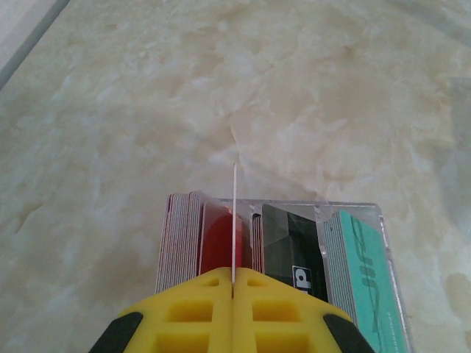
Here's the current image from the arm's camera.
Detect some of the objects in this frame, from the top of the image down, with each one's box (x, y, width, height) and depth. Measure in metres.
red card: [199, 201, 44, 73], 0.128 m
black business card: [262, 204, 65, 98], 0.142 m
teal business card: [339, 210, 68, 143], 0.137 m

